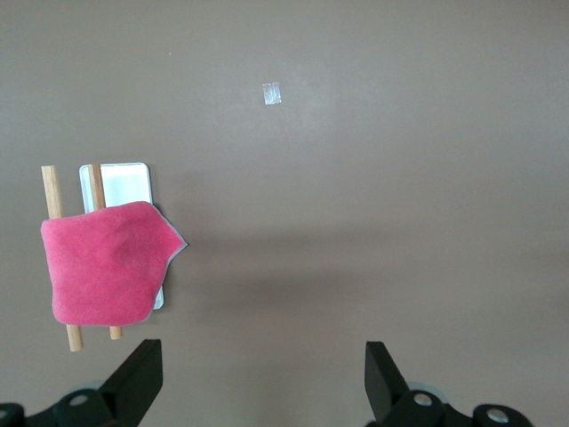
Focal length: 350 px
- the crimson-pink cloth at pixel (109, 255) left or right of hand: left
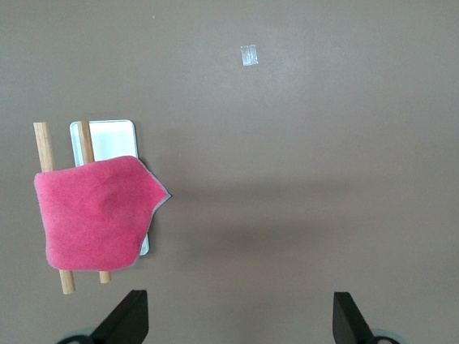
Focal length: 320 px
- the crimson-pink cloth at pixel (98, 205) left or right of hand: left
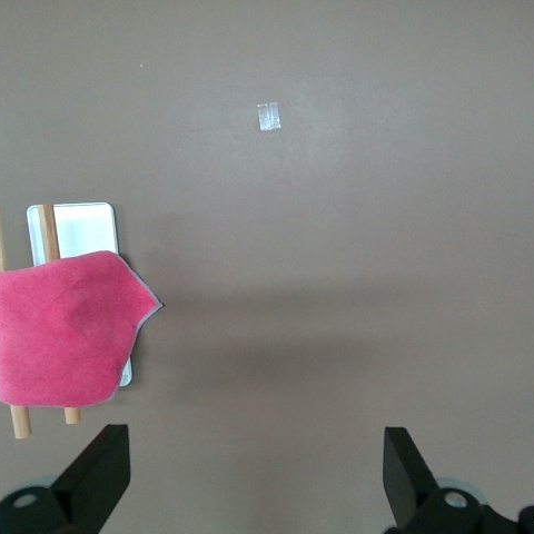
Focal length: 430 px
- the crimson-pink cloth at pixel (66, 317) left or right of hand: left
